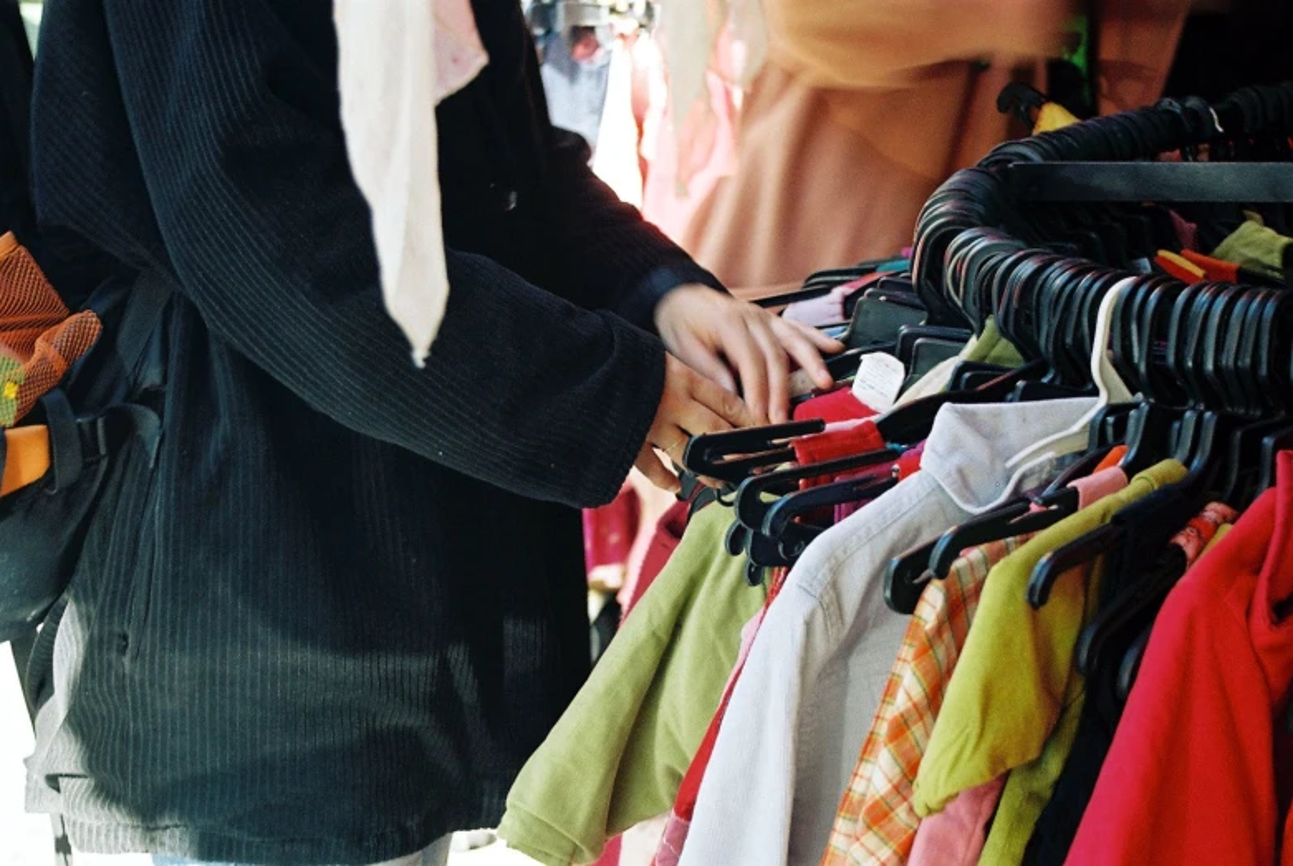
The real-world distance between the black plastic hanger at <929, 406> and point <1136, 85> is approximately 1.00m.
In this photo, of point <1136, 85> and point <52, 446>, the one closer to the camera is point <52, 446>.
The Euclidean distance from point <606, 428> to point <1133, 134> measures 0.74m.
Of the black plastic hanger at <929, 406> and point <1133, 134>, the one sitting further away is point <1133, 134>.
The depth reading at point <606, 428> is 1.84m.
